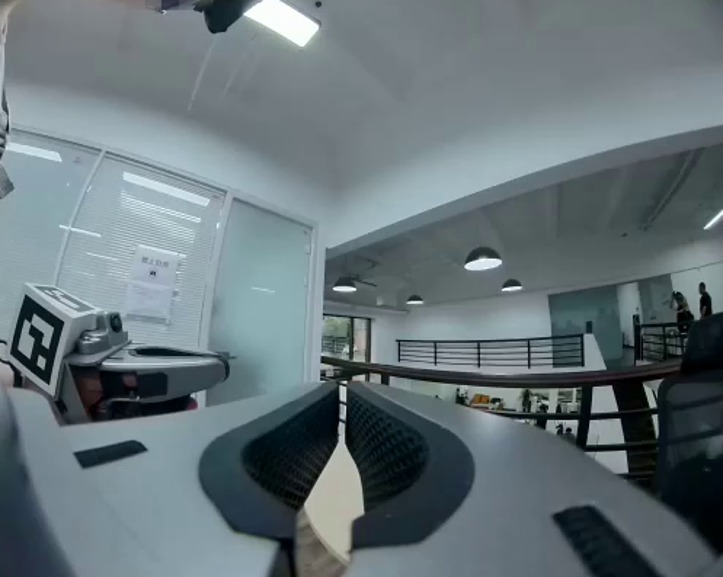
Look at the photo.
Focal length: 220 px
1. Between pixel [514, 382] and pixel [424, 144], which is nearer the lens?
pixel [514, 382]
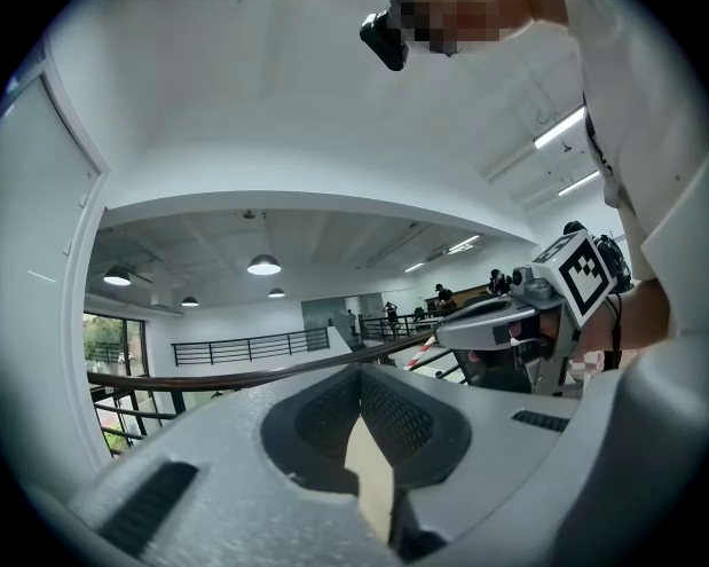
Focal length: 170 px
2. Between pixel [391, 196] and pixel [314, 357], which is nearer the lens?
pixel [391, 196]
